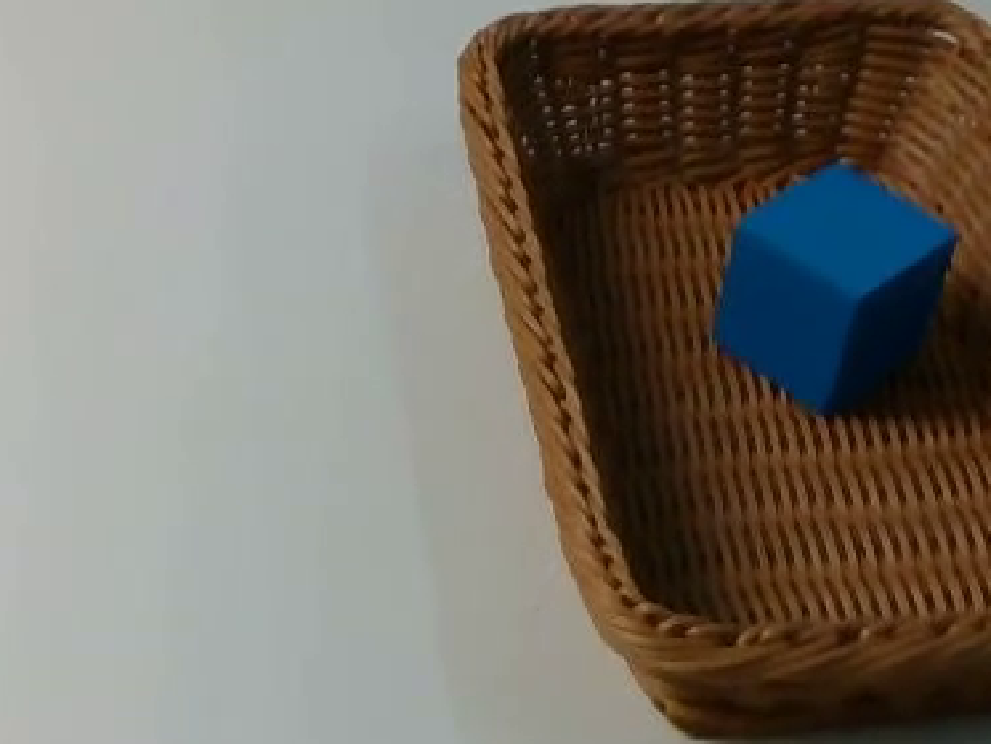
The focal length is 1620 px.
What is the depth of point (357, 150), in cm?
65.4
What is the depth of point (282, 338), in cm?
58.3
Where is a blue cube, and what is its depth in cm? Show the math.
Position in the image: (835, 285)
Edges: (769, 382), (890, 188)
Apparent size = sqrt((890 - 769)^2 + (382 - 188)^2) = 229 px
Physical size: about 7.2 cm
Distance from the camera = focal length * physical size / apparent size = 1620 * 7.2 / 229 = 50.9 cm
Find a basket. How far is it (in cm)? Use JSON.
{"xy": [545, 439], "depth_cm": 46.7}
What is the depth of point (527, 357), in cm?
48.8
